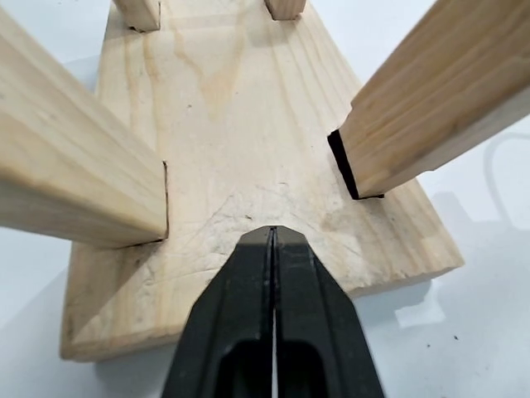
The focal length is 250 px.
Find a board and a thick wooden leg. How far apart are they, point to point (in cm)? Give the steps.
Board: pixel (236, 93), depth ≈ 13.7 cm
Thick wooden leg: pixel (451, 87), depth ≈ 7.3 cm
Difference in the image plane ≈ 7.7 cm
Depth difference = 13.7 - 7.3 = 6.4 cm
Total distance = √(difference in the image plane² + depth difference²) = √(7.7² + 6.4²) = 10.0 cm
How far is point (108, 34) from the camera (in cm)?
15.6
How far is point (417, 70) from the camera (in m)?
0.082
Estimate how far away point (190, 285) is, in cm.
9.1
